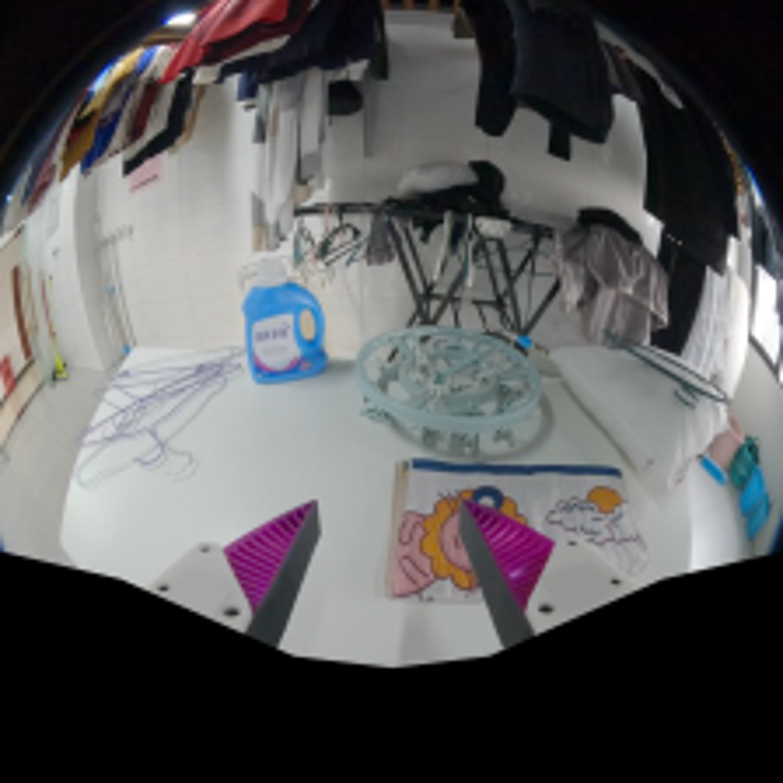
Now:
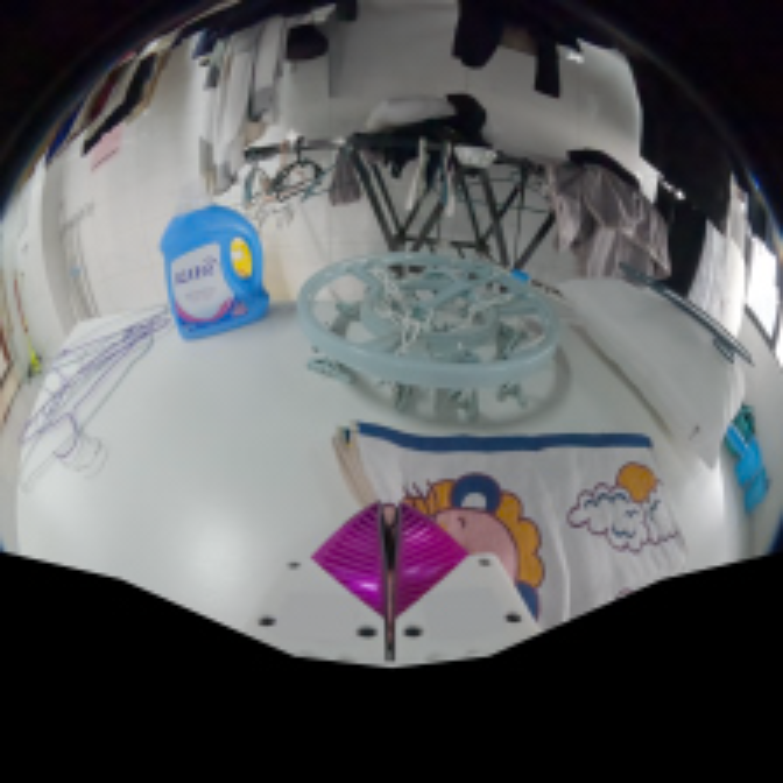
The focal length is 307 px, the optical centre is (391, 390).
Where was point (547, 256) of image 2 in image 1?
[555, 315]
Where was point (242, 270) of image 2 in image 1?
[308, 335]
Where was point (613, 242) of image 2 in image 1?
[613, 302]
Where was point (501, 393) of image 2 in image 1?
[496, 437]
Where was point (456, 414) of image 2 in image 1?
[463, 450]
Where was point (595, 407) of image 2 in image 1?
[570, 447]
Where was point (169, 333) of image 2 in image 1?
[241, 376]
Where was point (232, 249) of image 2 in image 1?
[301, 319]
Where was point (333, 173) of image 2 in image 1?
[369, 235]
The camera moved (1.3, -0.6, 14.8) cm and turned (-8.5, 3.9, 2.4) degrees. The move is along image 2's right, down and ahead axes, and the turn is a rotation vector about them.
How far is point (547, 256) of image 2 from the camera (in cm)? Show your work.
Same point in image 1: (555, 315)
Lens distortion: too large to triangulate
Depth ≈ 141.6 cm
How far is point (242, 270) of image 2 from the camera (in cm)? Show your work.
Same point in image 1: (308, 335)
Lens distortion: too large to triangulate
Depth ≈ 37.8 cm
